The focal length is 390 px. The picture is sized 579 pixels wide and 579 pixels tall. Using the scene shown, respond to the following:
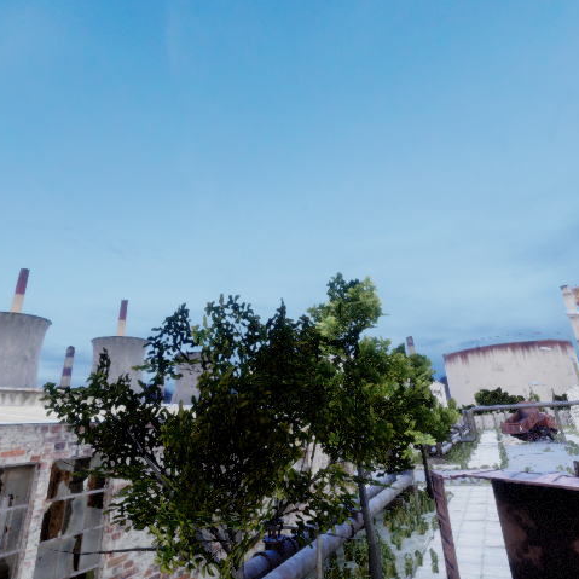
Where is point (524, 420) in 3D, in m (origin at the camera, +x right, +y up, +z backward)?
(35.72, -19.84, -59.89)

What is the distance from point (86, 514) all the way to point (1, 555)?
43.4ft

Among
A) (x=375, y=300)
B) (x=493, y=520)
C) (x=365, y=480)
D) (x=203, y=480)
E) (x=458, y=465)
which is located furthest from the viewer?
(x=458, y=465)

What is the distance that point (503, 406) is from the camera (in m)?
55.8

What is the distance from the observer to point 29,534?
8.30 meters

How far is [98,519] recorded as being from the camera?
62.2ft

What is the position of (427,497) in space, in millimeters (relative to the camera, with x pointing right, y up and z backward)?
(7856, -11781, -22813)

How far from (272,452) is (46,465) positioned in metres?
6.61

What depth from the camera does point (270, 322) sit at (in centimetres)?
732

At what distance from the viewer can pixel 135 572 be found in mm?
10374

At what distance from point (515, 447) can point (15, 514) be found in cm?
5596

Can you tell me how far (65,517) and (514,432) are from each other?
63.9 m

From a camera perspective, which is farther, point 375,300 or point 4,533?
point 4,533

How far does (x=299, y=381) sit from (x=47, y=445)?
19.3 feet

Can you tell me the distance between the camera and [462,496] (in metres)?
24.7

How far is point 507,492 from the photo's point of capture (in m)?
11.5

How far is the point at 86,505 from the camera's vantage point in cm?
1941

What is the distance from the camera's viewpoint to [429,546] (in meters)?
15.8

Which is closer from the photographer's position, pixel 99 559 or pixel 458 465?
pixel 99 559

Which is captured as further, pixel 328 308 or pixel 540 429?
pixel 540 429

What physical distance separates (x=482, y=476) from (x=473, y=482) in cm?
2154

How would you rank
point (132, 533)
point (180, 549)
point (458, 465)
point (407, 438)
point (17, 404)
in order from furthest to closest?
point (458, 465) > point (17, 404) > point (407, 438) > point (132, 533) > point (180, 549)

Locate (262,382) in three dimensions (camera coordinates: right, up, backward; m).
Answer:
(-0.44, -1.58, -6.71)
